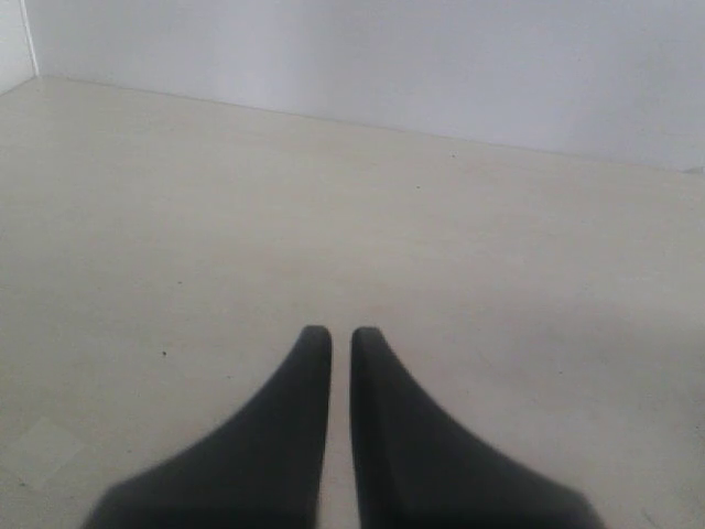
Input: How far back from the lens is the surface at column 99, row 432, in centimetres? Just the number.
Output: 29.6
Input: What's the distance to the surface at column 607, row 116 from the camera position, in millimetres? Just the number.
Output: 619
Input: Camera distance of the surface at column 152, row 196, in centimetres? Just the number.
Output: 49.6
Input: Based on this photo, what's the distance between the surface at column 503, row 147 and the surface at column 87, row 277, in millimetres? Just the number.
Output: 479
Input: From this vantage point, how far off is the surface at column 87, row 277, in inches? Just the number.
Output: 15.7
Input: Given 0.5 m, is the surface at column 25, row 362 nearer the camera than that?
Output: yes
